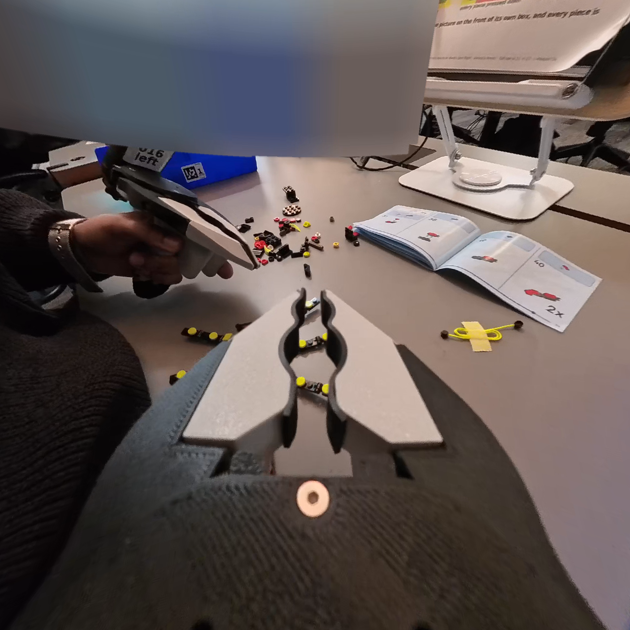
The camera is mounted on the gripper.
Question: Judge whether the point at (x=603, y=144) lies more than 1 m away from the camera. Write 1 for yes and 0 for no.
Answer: 1

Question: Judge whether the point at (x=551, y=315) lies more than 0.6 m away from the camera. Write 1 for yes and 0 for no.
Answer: 0

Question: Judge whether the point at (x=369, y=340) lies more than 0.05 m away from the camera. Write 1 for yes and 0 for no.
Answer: 1

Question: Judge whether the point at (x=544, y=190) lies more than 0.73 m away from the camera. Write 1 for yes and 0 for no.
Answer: 0

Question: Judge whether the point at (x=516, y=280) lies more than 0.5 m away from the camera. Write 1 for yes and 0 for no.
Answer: 0

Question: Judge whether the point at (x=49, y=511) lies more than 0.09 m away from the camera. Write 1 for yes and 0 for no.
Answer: 1

